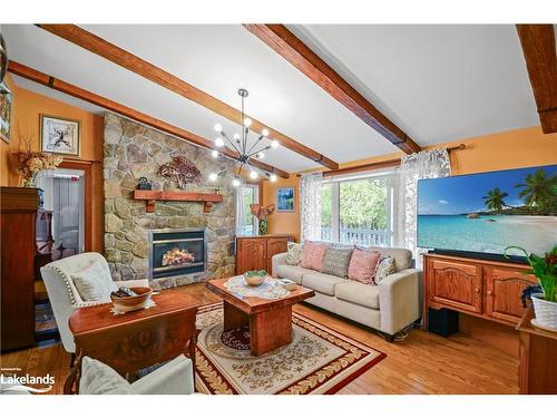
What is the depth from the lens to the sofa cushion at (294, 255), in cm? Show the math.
Opposite edges: (295, 242), (293, 265)
True size across the line of sight ≈ 37.5 cm
Apparent size = √((295 − 293)² + (265 − 242)²) = 23 px
Focal length ≈ 250 px
Distance from the camera = focal length × true size / apparent size = 250 × 37.5 / 23 = 407.6 cm
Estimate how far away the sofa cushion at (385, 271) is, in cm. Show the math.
Opposite edges: (373, 279), (395, 262)
True size across the line of sight ≈ 31.2 cm
Apparent size = √((395 − 373)² + (279 − 262)²) = 28 px
Distance from the camera = focal length × true size / apparent size = 250 × 31.2 / 28 = 278.6 cm
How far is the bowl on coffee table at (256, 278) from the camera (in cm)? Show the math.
Opposite edges: (243, 275), (267, 275)
True size across the line of sight ≈ 24.3 cm
Apparent size = 267 − 243 = 24 px
Distance from the camera = focal length × true size / apparent size = 250 × 24.3 / 24 = 253.1 cm
